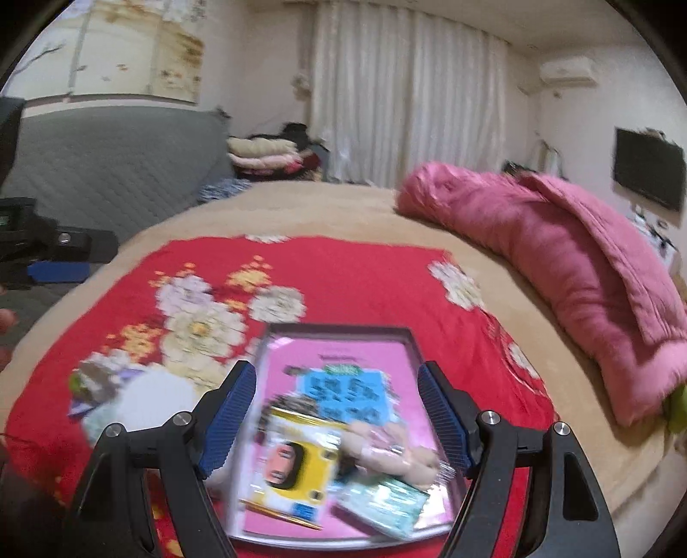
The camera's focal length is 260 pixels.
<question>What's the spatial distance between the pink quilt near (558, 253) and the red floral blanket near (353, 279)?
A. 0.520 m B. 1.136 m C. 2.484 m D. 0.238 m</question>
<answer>A</answer>
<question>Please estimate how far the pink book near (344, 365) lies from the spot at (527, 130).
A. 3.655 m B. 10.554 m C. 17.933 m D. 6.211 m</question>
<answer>A</answer>
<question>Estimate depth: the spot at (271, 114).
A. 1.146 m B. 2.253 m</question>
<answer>B</answer>
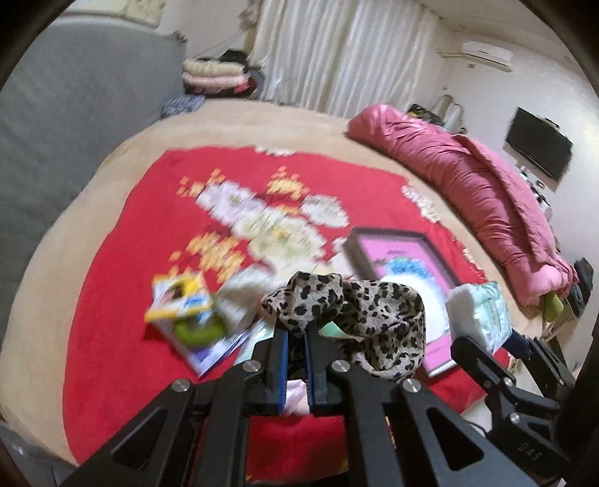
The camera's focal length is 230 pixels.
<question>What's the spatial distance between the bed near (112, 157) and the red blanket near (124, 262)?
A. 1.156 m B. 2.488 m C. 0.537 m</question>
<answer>C</answer>
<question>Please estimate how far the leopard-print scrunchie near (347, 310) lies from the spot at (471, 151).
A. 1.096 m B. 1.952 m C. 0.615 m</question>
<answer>A</answer>
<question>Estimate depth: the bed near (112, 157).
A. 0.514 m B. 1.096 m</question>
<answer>A</answer>
